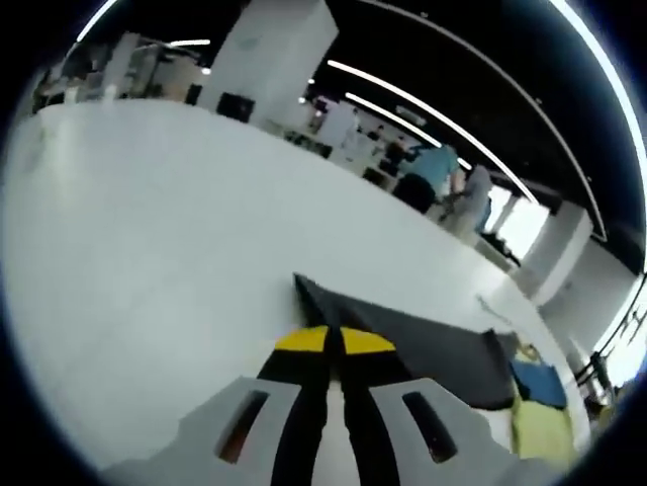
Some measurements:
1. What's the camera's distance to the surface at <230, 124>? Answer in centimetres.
74.5 centimetres or so.
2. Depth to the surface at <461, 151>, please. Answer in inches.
I'd say 185.0 inches.
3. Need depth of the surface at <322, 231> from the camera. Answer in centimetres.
It's about 29.6 centimetres away.
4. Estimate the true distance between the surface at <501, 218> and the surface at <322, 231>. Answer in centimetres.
About 616.8 centimetres.
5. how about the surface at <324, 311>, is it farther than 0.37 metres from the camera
Nope
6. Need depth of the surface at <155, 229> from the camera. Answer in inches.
It's roughly 5.7 inches from the lens.
